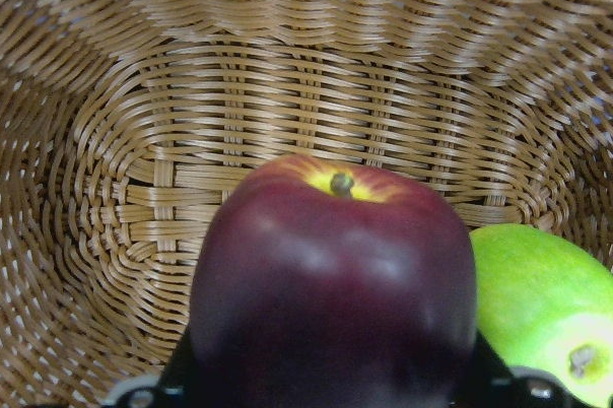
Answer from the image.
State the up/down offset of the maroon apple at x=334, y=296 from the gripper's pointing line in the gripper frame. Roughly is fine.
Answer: 3 cm up
